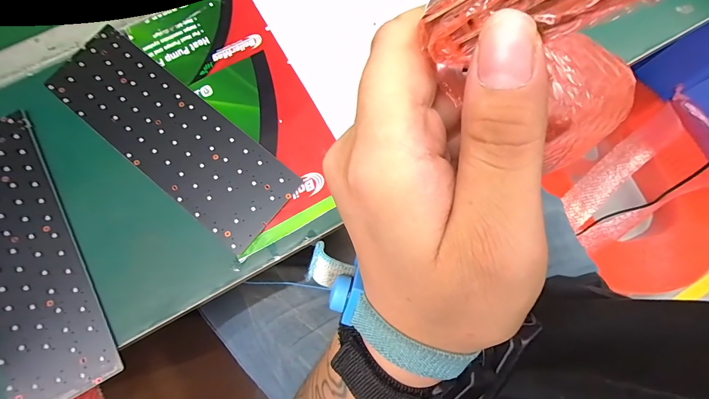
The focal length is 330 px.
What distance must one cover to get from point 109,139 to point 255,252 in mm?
195

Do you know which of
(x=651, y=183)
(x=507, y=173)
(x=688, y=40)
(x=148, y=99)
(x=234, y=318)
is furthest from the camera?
(x=651, y=183)

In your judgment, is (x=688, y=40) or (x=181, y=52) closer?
(x=181, y=52)

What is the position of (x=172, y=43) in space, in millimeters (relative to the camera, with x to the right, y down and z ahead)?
(-200, -172, 364)

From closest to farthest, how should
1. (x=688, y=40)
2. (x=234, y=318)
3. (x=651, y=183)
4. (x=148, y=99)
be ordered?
(x=148, y=99), (x=234, y=318), (x=688, y=40), (x=651, y=183)

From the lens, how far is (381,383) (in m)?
0.141

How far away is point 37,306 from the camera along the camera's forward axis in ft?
0.999

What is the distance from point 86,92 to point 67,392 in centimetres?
29.5

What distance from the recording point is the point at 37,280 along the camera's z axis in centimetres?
31.4

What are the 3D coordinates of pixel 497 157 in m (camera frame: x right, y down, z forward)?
(0.037, -0.011, 0.087)

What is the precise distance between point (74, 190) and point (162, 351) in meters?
0.351

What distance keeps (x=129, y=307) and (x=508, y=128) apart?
1.201 ft

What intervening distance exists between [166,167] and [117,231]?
0.084m

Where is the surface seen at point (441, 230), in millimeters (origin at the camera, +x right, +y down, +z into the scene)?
(24, 9, 93)

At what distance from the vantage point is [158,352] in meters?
0.548

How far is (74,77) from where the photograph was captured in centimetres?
35.6

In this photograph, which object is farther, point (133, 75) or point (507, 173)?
point (133, 75)

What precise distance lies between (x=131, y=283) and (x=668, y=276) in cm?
127.8

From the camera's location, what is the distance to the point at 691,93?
3.140 ft

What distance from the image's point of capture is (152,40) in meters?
0.364

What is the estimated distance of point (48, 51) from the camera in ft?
1.197

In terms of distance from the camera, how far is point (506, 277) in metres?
0.088

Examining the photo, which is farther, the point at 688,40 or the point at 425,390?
the point at 688,40
